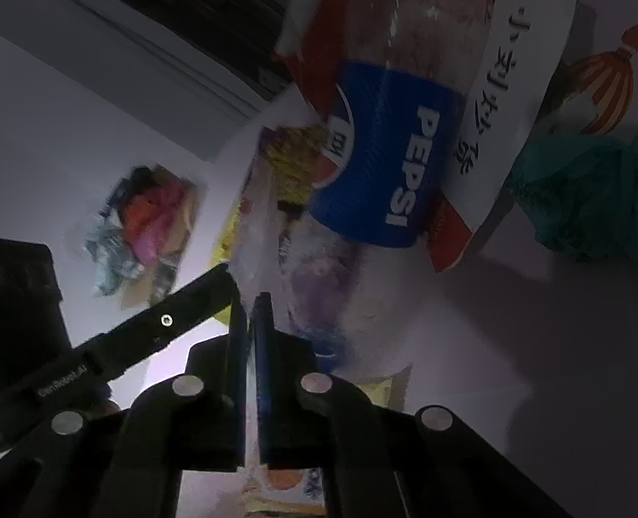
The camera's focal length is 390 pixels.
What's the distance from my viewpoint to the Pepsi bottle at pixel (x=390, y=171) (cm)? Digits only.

16.0

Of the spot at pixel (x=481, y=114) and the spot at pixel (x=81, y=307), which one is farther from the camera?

spot at pixel (x=81, y=307)

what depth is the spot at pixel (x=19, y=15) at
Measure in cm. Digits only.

84.0

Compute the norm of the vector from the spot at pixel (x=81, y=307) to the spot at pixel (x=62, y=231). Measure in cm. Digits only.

33.6

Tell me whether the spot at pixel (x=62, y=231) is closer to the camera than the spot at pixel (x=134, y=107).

nope

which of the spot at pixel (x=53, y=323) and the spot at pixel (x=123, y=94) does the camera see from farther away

spot at pixel (x=123, y=94)

